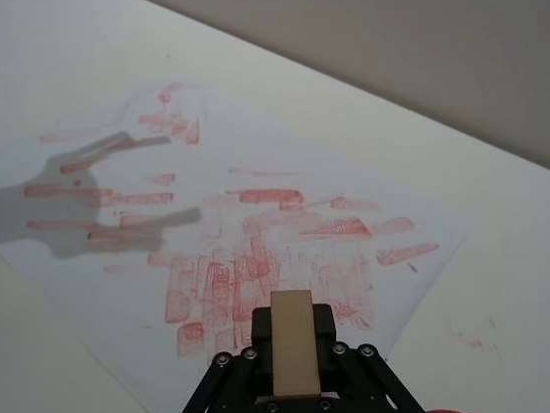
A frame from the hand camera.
**distance camera the stamp at column 293, row 348
I need it in mm.**
Around 141 mm.

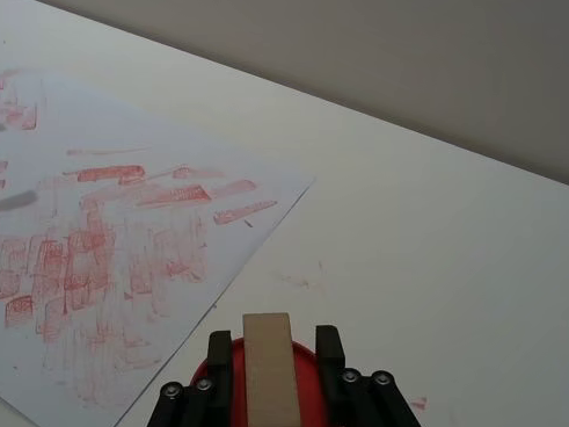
**distance camera the stamp at column 270, row 374
I need it in mm.**
Around 143 mm.

